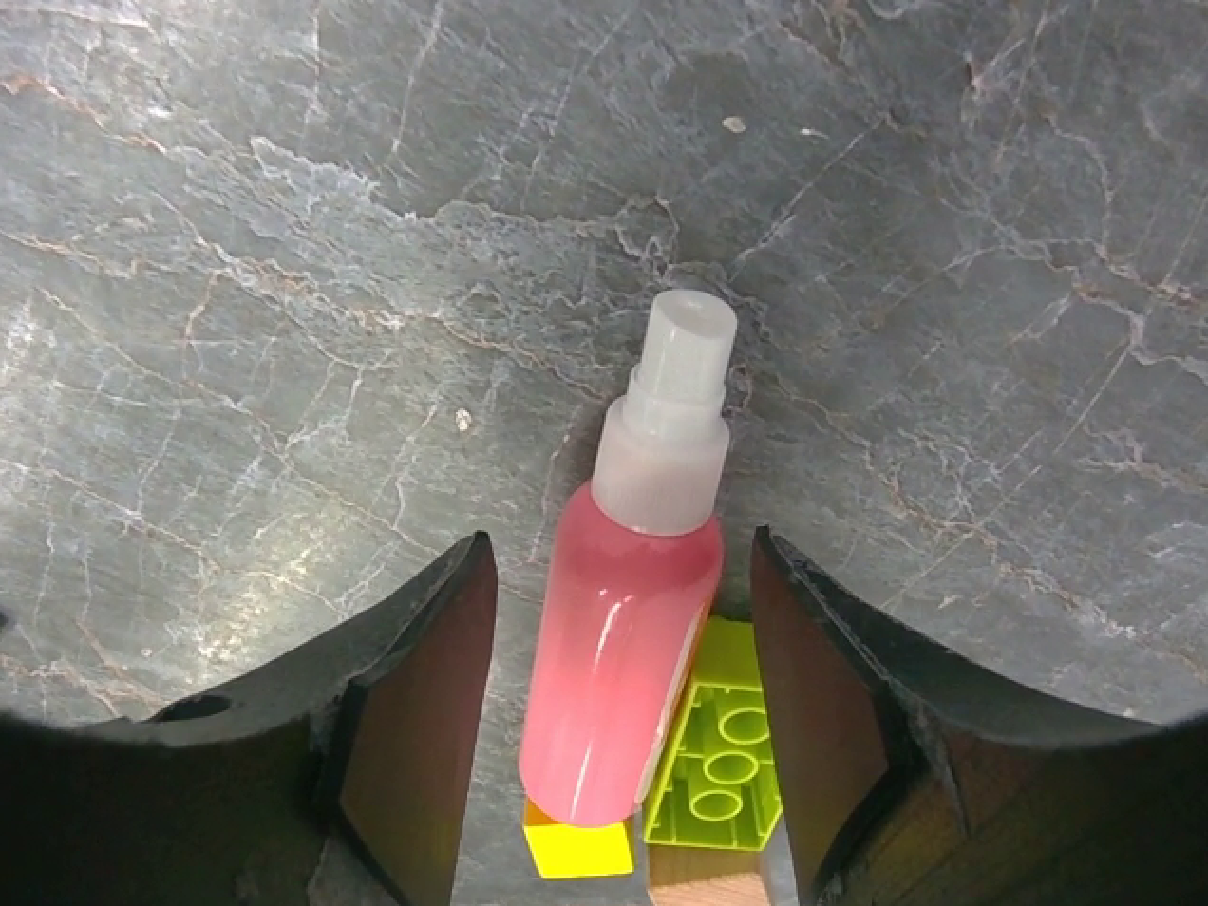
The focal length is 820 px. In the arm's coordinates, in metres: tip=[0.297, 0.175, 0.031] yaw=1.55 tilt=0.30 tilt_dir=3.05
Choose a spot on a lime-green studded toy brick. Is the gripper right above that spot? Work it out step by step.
Lime-green studded toy brick: pixel (715, 787)
Spot straight below the gripper: (621, 550)
Error right in the image ≈ 0.022 m
Error up in the image ≈ -0.080 m
Image right, in the arm's axes = (cos(yaw), sin(yaw)) = (cos(1.55), sin(1.55)) = (0.021, 1.000)
Image up, in the arm's axes = (-sin(yaw), cos(yaw)) = (-1.000, 0.021)
Move = error right * image right + error up * image up = 0.022 * (0.021, 1.000) + (-0.080) * (-1.000, 0.021) = (0.080, 0.020) m
Goal = tip + move = (0.297, 0.175) + (0.080, 0.020) = (0.377, 0.195) m
Length of the move = sqrt(0.080^2 + 0.020^2) = 0.082 m
Lined up (within 0.02 m)? 0.082 >= 0.02, so no
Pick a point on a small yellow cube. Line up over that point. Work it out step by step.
Small yellow cube: pixel (576, 853)
Spot straight below the gripper: (621, 550)
Error right in the image ≈ -0.013 m
Error up in the image ≈ -0.101 m
Image right, in the arm's axes = (cos(yaw), sin(yaw)) = (cos(1.55), sin(1.55)) = (0.021, 1.000)
Image up, in the arm's axes = (-sin(yaw), cos(yaw)) = (-1.000, 0.021)
Move = error right * image right + error up * image up = -0.013 * (0.021, 1.000) + (-0.101) * (-1.000, 0.021) = (0.101, -0.015) m
Goal = tip + move = (0.297, 0.175) + (0.101, -0.015) = (0.398, 0.160) m
Length of the move = sqrt(0.101^2 + (-0.015)^2) = 0.102 m
Lined up before the move (within 0.02 m)? 0.102 >= 0.02, so no
